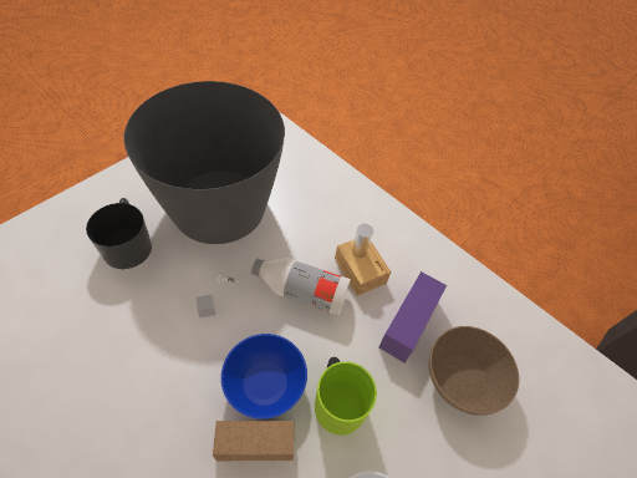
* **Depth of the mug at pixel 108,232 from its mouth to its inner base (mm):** 67 millimetres
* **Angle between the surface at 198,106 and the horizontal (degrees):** 81°
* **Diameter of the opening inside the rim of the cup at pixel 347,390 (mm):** 75 millimetres
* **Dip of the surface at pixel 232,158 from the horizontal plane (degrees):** 77°
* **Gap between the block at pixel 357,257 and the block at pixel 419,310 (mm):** 43 millimetres
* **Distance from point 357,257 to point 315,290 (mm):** 106 millimetres
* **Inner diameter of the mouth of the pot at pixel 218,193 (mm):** 247 millimetres
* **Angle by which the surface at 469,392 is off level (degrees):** 0°
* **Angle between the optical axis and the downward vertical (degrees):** 35°
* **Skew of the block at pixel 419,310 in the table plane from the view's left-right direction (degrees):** 58°
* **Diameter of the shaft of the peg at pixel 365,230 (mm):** 27 millimetres
